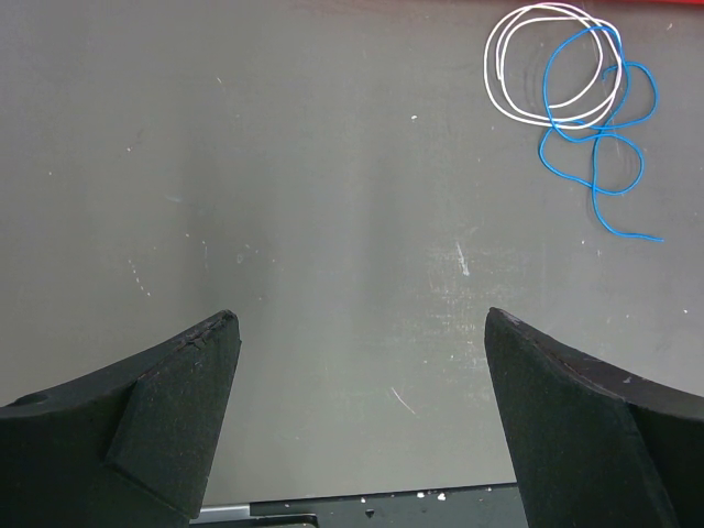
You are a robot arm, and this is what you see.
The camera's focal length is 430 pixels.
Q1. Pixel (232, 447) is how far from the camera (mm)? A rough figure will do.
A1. Around 307 mm.

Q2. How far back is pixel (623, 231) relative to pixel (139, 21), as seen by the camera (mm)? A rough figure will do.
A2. It's 54 mm deeper.

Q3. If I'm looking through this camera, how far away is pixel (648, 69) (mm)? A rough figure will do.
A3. It's about 354 mm away.

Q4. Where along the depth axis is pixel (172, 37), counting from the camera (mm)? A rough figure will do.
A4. About 301 mm.

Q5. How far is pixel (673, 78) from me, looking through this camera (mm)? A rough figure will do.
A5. It's about 357 mm away.

